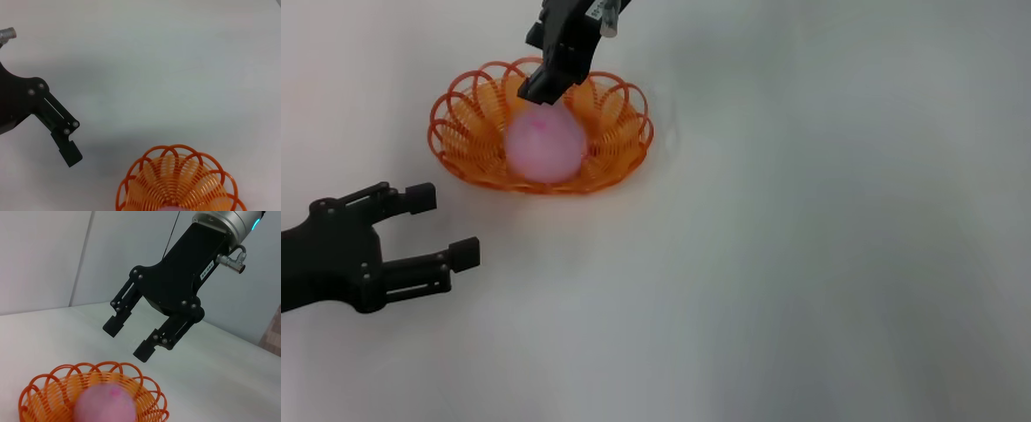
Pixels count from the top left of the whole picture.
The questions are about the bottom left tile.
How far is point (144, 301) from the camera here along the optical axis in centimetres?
86.4

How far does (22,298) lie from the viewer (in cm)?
49.0

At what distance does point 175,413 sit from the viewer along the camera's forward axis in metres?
0.375

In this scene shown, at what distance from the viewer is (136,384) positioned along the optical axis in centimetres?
35.3

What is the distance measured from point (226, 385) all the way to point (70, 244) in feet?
1.315

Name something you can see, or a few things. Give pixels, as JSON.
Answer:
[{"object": "basket", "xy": [41, 387]}]

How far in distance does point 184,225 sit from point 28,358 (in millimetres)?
665

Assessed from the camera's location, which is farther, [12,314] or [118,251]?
[118,251]

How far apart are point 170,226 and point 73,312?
1.460 ft

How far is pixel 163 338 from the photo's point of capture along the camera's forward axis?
24.1 centimetres

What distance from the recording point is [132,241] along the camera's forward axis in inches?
27.28

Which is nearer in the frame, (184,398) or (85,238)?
(184,398)

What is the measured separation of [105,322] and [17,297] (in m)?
0.188

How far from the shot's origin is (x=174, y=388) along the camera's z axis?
435 mm

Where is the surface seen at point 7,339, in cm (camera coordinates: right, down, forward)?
(-19.8, 3.3, 41.1)

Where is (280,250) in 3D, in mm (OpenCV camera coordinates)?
(399, -187, 755)

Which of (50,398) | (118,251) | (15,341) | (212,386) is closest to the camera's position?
(50,398)

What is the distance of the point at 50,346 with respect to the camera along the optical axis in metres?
0.429
